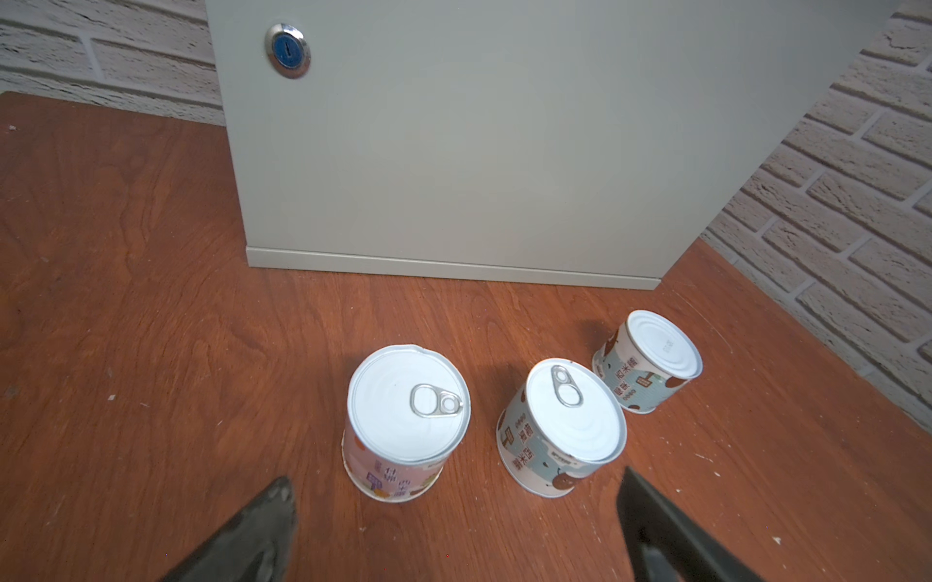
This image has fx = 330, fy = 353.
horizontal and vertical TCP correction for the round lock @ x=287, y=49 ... 10.5 centimetres to the left; 13.0 centimetres up
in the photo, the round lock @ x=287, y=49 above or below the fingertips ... above
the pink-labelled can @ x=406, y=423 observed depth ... 19.0 centimetres
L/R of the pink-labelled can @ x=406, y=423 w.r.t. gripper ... left
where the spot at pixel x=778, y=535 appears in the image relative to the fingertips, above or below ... below
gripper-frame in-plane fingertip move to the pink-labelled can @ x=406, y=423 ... 2.8 centimetres to the left; 5.5 centimetres down
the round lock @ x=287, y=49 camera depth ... 20.7 centimetres
